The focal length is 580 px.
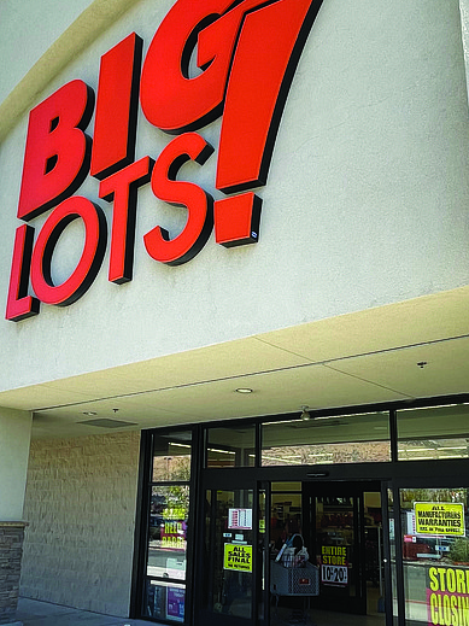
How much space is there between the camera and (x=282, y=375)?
20.6 ft

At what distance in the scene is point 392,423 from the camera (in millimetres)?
7516

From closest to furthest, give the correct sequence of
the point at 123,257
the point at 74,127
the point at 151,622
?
the point at 123,257
the point at 74,127
the point at 151,622

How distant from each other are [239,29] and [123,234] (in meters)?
2.18

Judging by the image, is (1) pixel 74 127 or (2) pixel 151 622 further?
(2) pixel 151 622

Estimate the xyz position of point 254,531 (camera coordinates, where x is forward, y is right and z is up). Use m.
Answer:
(8.39, 0.30, -3.26)

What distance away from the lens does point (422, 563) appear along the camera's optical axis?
6.68m

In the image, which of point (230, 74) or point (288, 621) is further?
point (288, 621)

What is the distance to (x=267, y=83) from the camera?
17.2 feet

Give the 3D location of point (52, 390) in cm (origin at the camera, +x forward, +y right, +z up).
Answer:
(722, -229, -98)

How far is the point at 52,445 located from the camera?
12.2 metres

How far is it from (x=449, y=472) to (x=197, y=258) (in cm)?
397

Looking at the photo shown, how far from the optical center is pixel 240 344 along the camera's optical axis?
16.6 ft

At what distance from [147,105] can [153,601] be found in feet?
25.1

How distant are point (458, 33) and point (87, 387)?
16.8 feet

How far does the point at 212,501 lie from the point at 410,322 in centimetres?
574

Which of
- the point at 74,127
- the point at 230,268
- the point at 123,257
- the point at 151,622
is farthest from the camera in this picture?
the point at 151,622

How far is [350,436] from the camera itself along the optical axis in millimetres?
7884

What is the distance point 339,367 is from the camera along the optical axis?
5888 millimetres

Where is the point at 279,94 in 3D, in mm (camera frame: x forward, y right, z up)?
(5131, 364, 1778)

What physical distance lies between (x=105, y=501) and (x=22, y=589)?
3420mm

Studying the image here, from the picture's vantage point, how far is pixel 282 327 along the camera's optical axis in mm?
4601
